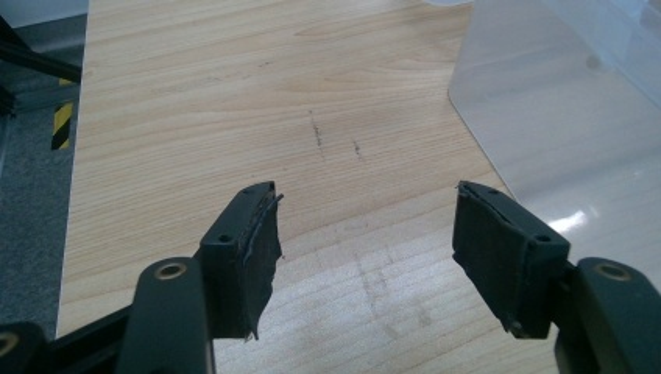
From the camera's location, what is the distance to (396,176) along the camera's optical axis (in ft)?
0.641

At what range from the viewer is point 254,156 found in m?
0.206

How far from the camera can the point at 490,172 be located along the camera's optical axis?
19.5 cm

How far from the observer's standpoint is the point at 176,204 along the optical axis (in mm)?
192

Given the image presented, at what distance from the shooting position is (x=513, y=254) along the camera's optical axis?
75 mm

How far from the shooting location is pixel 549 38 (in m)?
0.135

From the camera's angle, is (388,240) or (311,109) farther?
(311,109)

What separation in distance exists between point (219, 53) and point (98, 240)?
0.155 meters

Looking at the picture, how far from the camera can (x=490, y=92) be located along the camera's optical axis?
18.2cm

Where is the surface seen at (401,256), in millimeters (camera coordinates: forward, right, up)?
(172, 36, -36)

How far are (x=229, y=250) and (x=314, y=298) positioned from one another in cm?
10.2

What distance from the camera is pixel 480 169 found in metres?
0.196

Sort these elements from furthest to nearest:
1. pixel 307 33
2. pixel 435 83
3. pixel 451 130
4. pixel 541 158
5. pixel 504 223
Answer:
1. pixel 307 33
2. pixel 435 83
3. pixel 451 130
4. pixel 541 158
5. pixel 504 223

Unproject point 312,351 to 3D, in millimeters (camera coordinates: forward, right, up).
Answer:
(151, -8, -74)

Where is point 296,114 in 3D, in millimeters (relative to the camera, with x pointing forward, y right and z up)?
(222, -22, 47)

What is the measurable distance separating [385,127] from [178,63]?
0.534ft

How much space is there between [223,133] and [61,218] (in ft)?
2.967

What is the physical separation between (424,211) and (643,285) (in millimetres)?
124

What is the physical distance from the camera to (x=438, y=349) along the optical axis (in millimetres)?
150

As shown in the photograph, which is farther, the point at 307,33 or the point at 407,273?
the point at 307,33

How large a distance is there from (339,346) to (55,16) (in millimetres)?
1541

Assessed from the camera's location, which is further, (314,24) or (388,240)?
(314,24)

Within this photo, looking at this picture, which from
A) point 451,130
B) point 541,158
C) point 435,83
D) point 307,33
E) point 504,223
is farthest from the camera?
point 307,33
